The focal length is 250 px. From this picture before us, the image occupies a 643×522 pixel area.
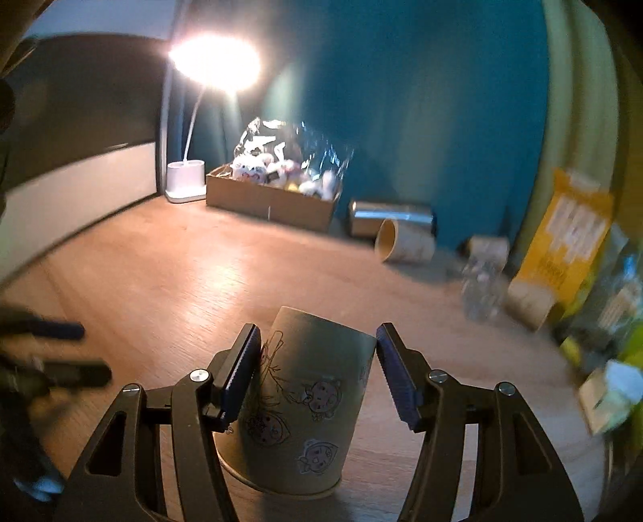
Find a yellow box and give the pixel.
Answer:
[571,245]

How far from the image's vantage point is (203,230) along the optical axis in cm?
37.9

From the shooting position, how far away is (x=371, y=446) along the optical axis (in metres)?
0.147

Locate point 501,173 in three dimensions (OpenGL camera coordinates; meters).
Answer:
(0.386, 0.190, -0.398)

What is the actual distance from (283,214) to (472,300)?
0.351 m

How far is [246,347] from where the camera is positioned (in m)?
0.102

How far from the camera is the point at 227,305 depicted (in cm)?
25.2

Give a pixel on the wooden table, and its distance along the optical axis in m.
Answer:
[169, 289], 0.248 m

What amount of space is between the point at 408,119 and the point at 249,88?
33.5cm

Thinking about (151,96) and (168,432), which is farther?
(151,96)

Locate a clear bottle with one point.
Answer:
(482, 289)

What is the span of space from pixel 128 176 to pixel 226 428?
537mm

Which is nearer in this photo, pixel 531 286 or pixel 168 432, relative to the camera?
pixel 168 432

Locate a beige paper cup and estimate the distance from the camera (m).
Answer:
(297,406), 0.088 m

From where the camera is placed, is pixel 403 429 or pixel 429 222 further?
pixel 429 222

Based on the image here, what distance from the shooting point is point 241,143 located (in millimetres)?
432

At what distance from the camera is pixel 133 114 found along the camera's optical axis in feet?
1.056

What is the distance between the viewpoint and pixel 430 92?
36.2 centimetres

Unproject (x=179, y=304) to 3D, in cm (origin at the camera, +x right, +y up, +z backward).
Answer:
(-15.0, -4.5, -23.4)

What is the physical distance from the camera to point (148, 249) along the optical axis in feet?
0.992

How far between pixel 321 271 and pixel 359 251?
0.101 m
